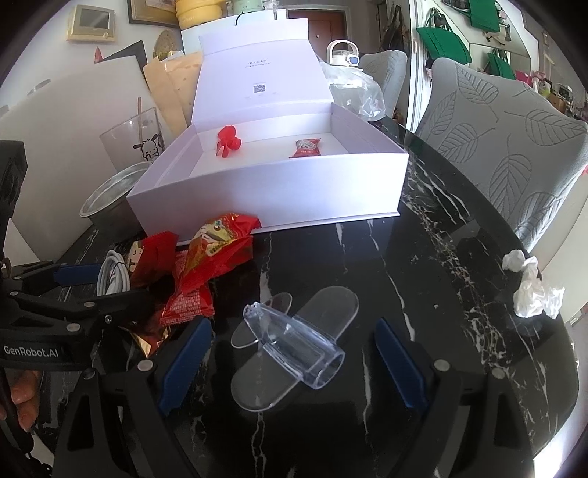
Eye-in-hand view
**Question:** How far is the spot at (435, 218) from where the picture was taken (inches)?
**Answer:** It's 7.0 inches away.

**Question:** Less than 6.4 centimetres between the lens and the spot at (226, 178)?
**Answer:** No.

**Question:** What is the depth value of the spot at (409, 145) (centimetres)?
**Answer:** It's 29.8 centimetres away.

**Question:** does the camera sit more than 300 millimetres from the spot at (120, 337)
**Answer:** No.

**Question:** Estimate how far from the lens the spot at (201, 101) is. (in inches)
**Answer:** Roughly 11.3 inches from the viewpoint.

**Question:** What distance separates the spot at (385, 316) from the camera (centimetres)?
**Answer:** The depth is 12.3 centimetres.

